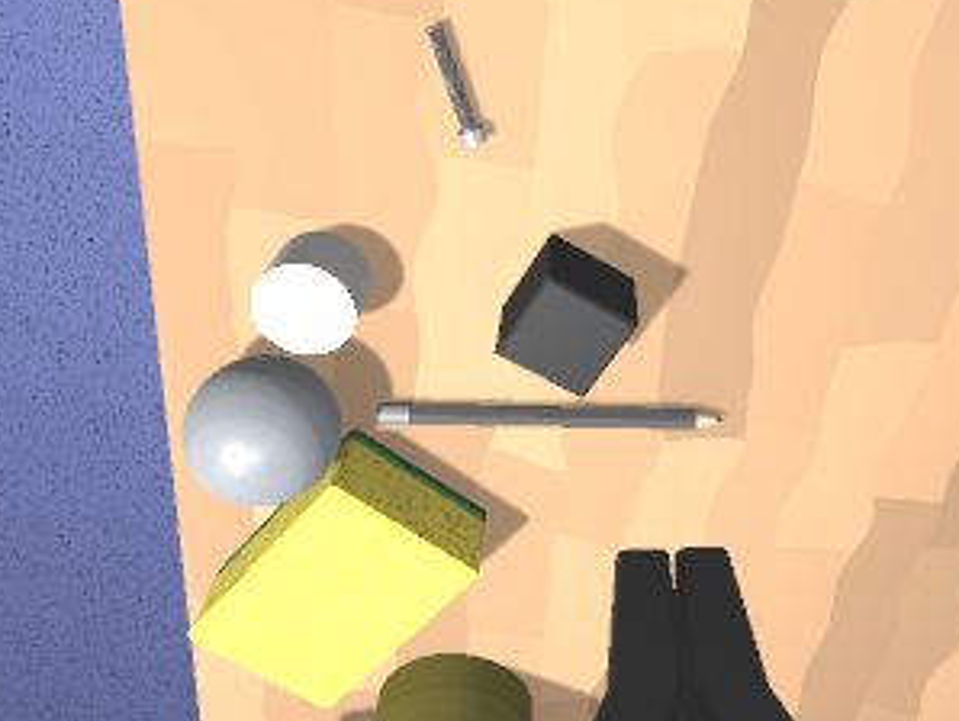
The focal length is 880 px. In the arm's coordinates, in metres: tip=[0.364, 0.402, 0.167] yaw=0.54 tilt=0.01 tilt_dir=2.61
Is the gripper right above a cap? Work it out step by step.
Cap: at (313, 294)
Where the gripper would land: (624, 154)
Error right in the picture ≈ -0.109 m
Error up in the picture ≈ -0.037 m
Picture right, in the arm's axes = (cos(yaw), sin(yaw)) = (cos(0.54), sin(0.54)) = (0.858, 0.514)
Picture up, in the arm's axes = (-sin(yaw), cos(yaw)) = (-0.514, 0.858)
Move = error right * picture right + error up * picture up = -0.109 * (0.858, 0.514) + (-0.037) * (-0.514, 0.858) = (-0.075, -0.088) m
New position = tip + move = (0.364, 0.402) + (-0.075, -0.088) = (0.289, 0.314) m
Distance to move = sqrt((-0.075)^2 + (-0.088)^2) = 0.116 m
Lined up (within 0.02 m)? 0.116 >= 0.02, so no
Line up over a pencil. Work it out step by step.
Pencil: at (542, 416)
Where the gripper would land: (624, 154)
Error right in the picture ≈ -0.034 m
Error up in the picture ≈ -0.108 m
Picture right, in the arm's axes = (cos(yaw), sin(yaw)) = (cos(0.54), sin(0.54)) = (0.858, 0.514)
Picture up, in the arm's axes = (-sin(yaw), cos(yaw)) = (-0.514, 0.858)
Move = error right * picture right + error up * picture up = -0.034 * (0.858, 0.514) + (-0.108) * (-0.514, 0.858) = (0.026, -0.110) m
New position = tip + move = (0.364, 0.402) + (0.026, -0.110) = (0.390, 0.292) m
Distance to move = sqrt(0.026^2 + (-0.110)^2) = 0.113 m
Already lined up (within 0.02 m)? 0.113 >= 0.02, so no
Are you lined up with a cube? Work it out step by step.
Cube: at (567, 317)
Where the gripper would land: (624, 154)
Error right in the picture ≈ -0.021 m
Error up in the picture ≈ -0.045 m
Picture right, in the arm's axes = (cos(yaw), sin(yaw)) = (cos(0.54), sin(0.54)) = (0.858, 0.514)
Picture up, in the arm's axes = (-sin(yaw), cos(yaw)) = (-0.514, 0.858)
Move = error right * picture right + error up * picture up = -0.021 * (0.858, 0.514) + (-0.045) * (-0.514, 0.858) = (0.005, -0.049) m
New position = tip + move = (0.364, 0.402) + (0.005, -0.049) = (0.369, 0.353) m
Distance to move = sqrt(0.005^2 + (-0.049)^2) = 0.049 m
Lined up (within 0.02 m)? 0.049 >= 0.02, so no
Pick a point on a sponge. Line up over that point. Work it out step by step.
Sponge: at (342, 574)
Where the gripper would land: (624, 154)
Error right in the picture ≈ -0.116 m
Error up in the picture ≈ -0.160 m
Picture right, in the arm's axes = (cos(yaw), sin(yaw)) = (cos(0.54), sin(0.54)) = (0.858, 0.514)
Picture up, in the arm's axes = (-sin(yaw), cos(yaw)) = (-0.514, 0.858)
Move = error right * picture right + error up * picture up = -0.116 * (0.858, 0.514) + (-0.160) * (-0.514, 0.858) = (-0.017, -0.197) m
New position = tip + move = (0.364, 0.402) + (-0.017, -0.197) = (0.347, 0.205) m
Distance to move = sqrt((-0.017)^2 + (-0.197)^2) = 0.198 m
Already lined up (within 0.02 m)? 0.198 >= 0.02, so no
